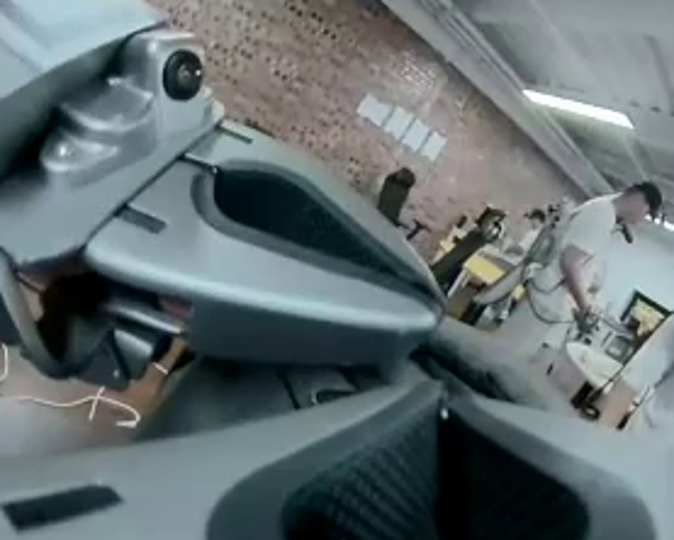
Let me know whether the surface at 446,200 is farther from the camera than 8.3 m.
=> No.
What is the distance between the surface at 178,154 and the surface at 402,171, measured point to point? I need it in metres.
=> Straight-line distance, the surface at 178,154 to the surface at 402,171: 3.74 m.
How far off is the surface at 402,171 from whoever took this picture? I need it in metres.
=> Along the camera's viewing axis, the surface at 402,171 is 3.66 m out.
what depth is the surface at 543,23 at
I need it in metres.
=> Looking through the camera, the surface at 543,23 is about 2.09 m away.
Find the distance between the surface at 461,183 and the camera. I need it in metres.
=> From where the picture was taken, the surface at 461,183 is about 4.54 m away.
